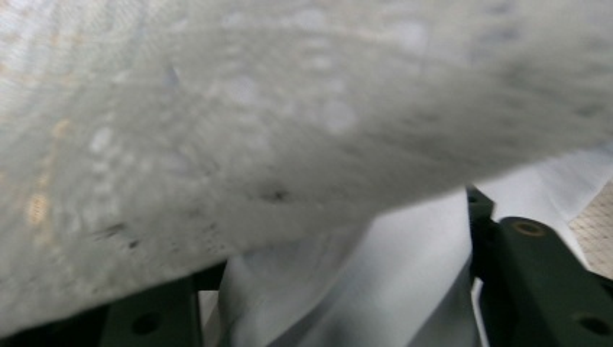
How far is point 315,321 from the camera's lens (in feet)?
0.20

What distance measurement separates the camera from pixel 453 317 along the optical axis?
0.210 feet
